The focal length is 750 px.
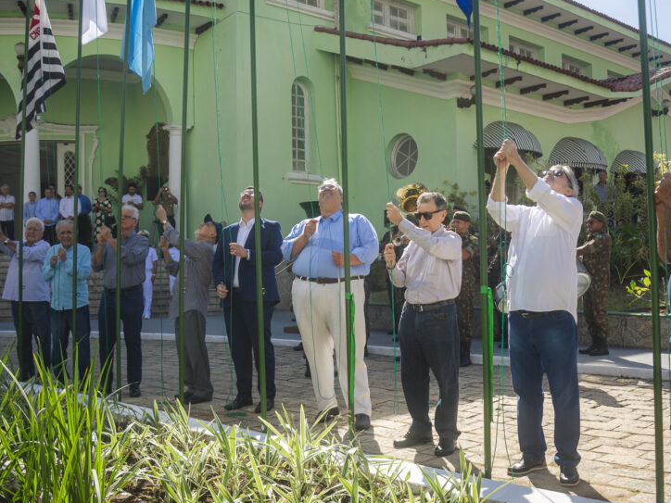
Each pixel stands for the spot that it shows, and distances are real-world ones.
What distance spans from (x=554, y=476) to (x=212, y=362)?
248 inches

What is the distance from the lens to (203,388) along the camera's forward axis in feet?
23.9

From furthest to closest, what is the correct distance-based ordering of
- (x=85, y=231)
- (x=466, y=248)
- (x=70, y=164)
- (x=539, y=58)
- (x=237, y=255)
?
(x=539, y=58) > (x=70, y=164) > (x=85, y=231) > (x=466, y=248) > (x=237, y=255)

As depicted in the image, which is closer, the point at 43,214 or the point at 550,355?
the point at 550,355

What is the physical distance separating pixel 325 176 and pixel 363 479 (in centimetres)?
1524

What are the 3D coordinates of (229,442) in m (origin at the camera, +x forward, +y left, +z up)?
(4.06, 0.58, -1.04)

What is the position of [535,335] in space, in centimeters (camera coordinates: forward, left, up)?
(468, -126, -53)

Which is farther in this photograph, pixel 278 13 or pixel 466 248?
pixel 278 13

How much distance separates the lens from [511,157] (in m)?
4.31

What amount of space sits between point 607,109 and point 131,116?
13.5 m

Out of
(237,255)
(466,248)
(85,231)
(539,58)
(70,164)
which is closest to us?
(237,255)

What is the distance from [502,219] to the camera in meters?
4.73

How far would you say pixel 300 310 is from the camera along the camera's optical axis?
6377 mm

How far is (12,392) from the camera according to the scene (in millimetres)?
3886

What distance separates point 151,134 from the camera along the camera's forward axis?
65.9ft

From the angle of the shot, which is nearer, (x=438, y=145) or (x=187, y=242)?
(x=187, y=242)

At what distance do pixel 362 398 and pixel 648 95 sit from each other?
354cm

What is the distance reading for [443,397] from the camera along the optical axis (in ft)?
17.4

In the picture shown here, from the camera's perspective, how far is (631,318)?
10.9 meters

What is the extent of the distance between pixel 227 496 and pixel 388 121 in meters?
15.8

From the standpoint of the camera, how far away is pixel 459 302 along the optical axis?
31.6ft

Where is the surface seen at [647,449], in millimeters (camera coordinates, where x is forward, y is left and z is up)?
(5409, -2268, -1443)

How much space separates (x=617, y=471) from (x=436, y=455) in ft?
3.90
